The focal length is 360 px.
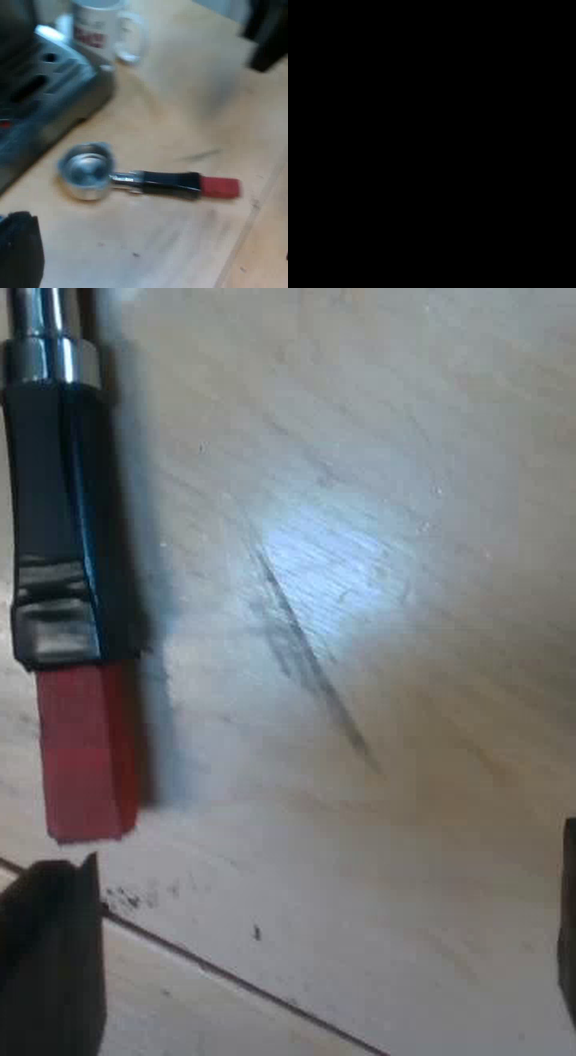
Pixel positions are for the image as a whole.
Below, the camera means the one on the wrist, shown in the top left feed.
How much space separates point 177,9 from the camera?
679 millimetres

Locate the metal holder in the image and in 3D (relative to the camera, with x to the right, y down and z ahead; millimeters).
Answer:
(86, 171), at (-66, 31, 419)

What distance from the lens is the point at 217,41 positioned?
63.1 centimetres

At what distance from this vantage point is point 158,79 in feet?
1.820

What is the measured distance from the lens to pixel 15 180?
1.370 ft

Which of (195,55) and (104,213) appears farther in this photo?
(195,55)

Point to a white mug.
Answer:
(102, 30)

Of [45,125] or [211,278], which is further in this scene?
[45,125]

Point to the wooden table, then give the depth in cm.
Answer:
(201,108), 52.7 cm

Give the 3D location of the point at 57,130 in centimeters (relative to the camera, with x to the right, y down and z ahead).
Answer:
(-10.1, -1.6, 43.3)

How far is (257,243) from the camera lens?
1.328 ft

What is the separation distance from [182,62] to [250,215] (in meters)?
0.276

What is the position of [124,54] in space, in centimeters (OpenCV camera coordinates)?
(-2.9, -13.7, 56.1)

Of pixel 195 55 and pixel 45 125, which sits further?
pixel 195 55

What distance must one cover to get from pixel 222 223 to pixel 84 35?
1.037ft

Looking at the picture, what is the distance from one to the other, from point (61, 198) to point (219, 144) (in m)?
0.217

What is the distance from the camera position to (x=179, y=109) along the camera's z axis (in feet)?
1.710

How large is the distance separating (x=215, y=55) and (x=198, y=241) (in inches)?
13.12

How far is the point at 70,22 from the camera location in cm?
53.0

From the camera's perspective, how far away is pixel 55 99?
0.427 meters
